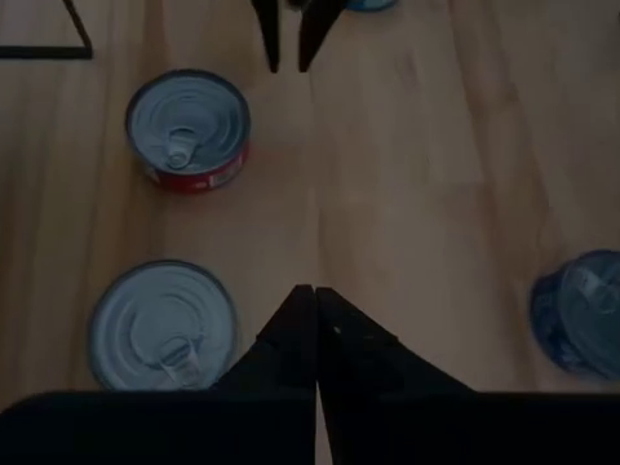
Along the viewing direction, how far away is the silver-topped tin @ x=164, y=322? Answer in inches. 9.3in
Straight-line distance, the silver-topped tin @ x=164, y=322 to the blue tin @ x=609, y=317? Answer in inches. 10.9in
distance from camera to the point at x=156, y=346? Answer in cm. 23.0cm
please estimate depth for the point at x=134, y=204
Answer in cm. 29.0cm
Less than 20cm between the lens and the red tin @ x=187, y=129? nope
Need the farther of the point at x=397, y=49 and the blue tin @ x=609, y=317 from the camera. the point at x=397, y=49
